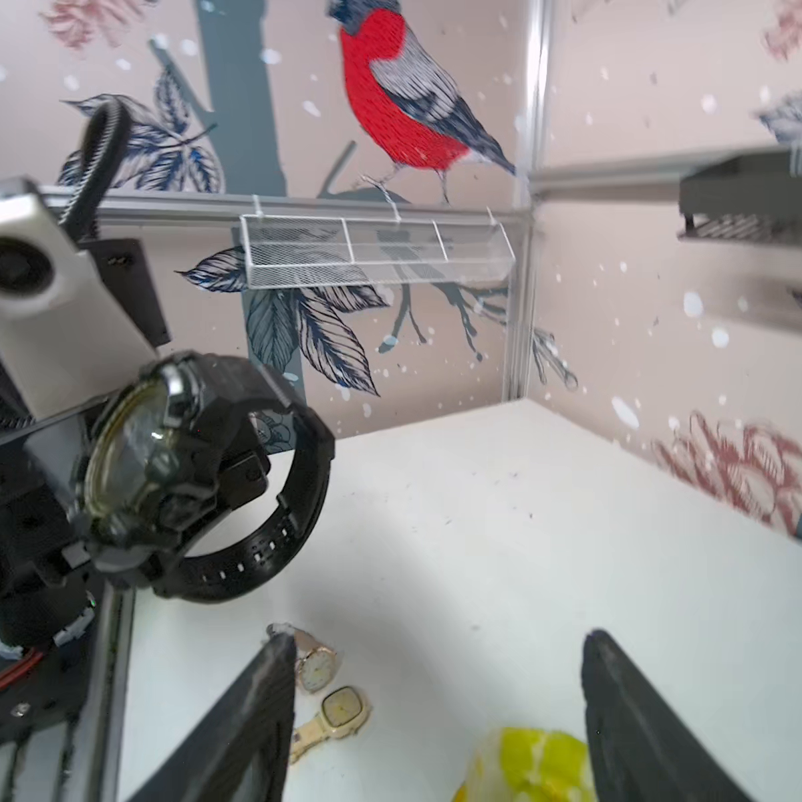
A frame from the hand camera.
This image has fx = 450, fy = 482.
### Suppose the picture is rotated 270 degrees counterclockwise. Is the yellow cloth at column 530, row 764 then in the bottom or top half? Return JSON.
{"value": "bottom"}

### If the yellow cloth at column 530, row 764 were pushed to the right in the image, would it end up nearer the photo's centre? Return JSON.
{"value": "no"}

